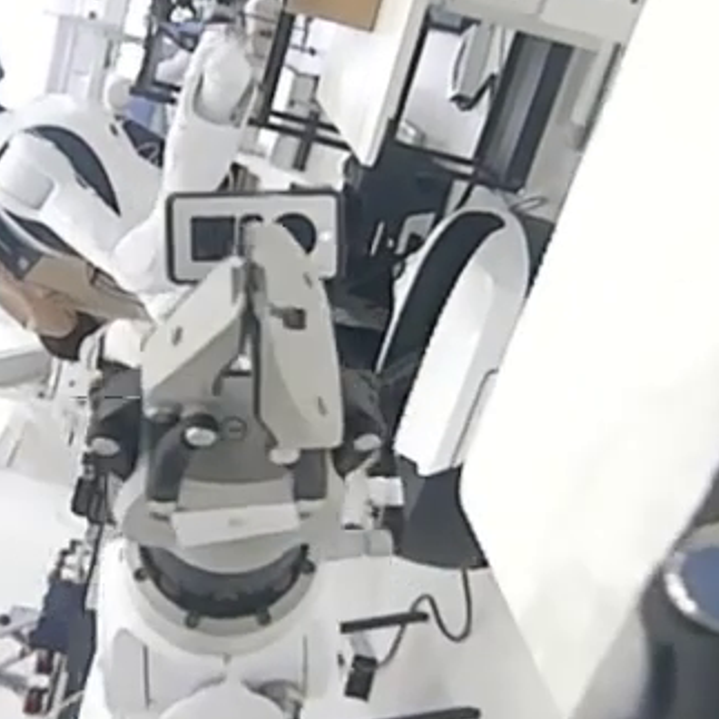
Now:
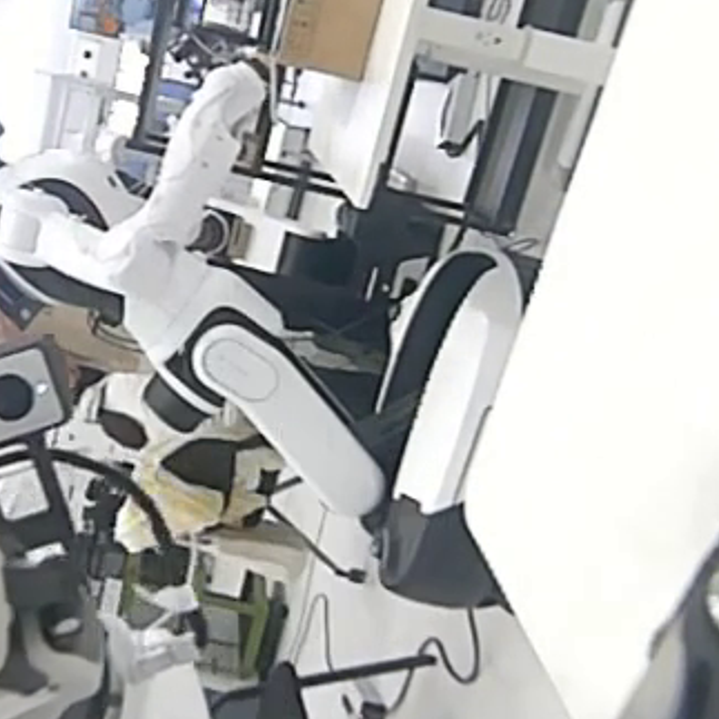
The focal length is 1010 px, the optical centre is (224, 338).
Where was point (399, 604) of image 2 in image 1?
[393, 561]
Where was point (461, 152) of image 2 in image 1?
[473, 106]
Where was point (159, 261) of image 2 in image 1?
[161, 213]
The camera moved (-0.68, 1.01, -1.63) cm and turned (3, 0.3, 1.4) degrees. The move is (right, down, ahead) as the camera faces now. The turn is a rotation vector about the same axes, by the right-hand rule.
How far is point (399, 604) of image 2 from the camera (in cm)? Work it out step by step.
Match in image 1: (393, 561)
Lens distortion: small
Corrected for the turn = (393, 561) rotated by (-3, -0.3, -1.4) degrees = (396, 613)
Disparity in y = 613 - 604 = 9 px, too small to triangulate
Depth ≈ 318.6 cm
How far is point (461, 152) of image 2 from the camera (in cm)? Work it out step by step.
Match in image 1: (473, 106)
Lens distortion: small
Corrected for the turn = (473, 106) rotated by (-3, -0.3, -1.4) degrees = (460, 155)
Disparity in y = 155 - 152 = 3 px, too small to triangulate
Depth ≈ 291.2 cm
